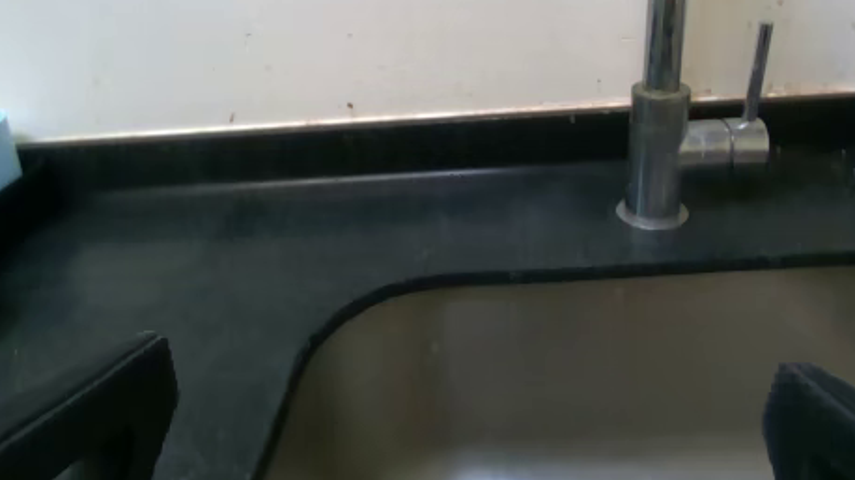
<question>how far do I still have to push forward to be even with the faucet
Use a full sentence.</question>
<answer>The forward distance from the fingertips along the approach axis to the faucet is 28.8 cm.</answer>
<question>How much do the fingers need to go left or right to get in line with the faucet? Use a full sentence.</question>
<answer>The left/right displacement of the faucet relative to the tool tip is 16.0 cm right.</answer>
